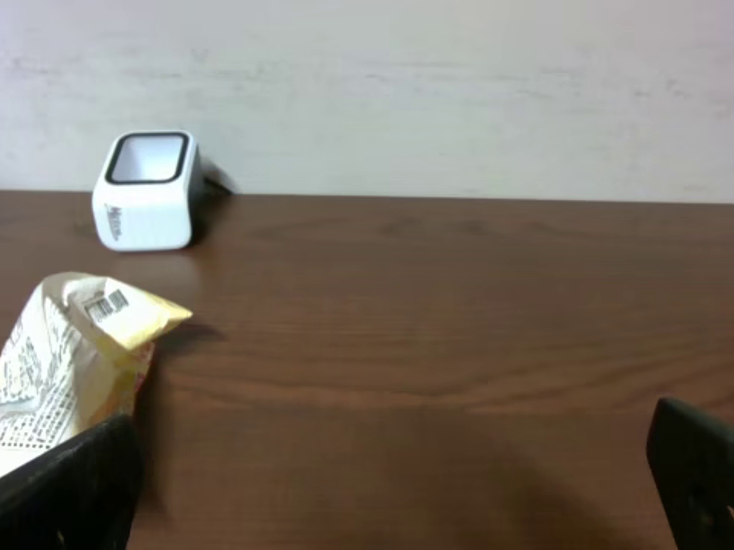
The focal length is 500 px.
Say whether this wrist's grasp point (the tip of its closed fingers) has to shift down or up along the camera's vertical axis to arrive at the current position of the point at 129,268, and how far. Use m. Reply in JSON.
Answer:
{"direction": "up", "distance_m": 0.041}

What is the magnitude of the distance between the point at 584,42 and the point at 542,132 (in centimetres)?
9.7

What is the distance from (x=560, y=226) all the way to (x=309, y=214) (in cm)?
27.3

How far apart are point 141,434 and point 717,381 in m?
0.37

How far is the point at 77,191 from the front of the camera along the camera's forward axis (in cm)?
62.2

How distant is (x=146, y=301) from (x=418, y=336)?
0.19 metres

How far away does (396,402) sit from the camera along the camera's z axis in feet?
1.04

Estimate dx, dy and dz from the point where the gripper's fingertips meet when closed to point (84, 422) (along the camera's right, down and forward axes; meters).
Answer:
(-0.135, 0.034, 0.140)

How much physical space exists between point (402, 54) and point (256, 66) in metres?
0.16

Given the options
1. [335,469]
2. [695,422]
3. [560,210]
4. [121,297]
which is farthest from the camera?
[560,210]

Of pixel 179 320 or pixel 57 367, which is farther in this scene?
pixel 179 320

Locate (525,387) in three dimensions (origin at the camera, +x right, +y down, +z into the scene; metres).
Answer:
(0.105, 0.075, 0.325)

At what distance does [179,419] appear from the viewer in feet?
1.02

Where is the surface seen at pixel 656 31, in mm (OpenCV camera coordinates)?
(292, -246, 483)

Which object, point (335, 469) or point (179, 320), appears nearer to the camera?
point (335, 469)

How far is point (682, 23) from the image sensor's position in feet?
1.57

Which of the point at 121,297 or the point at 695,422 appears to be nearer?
the point at 695,422

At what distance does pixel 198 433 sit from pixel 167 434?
1.8 cm

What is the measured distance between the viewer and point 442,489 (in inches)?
10.38

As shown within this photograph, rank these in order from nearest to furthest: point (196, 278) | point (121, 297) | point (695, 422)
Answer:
point (695, 422) < point (121, 297) < point (196, 278)

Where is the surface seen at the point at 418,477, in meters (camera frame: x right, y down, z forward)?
(0.028, 0.111, 0.270)

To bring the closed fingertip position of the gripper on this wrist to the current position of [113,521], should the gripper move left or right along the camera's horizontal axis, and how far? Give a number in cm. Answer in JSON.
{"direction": "left", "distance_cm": 4.6}

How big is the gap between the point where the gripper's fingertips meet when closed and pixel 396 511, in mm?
182

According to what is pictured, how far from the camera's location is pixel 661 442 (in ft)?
0.29

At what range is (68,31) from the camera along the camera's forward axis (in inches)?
20.85

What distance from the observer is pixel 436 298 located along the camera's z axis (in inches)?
16.30

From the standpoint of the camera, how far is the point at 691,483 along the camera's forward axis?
0.264 feet
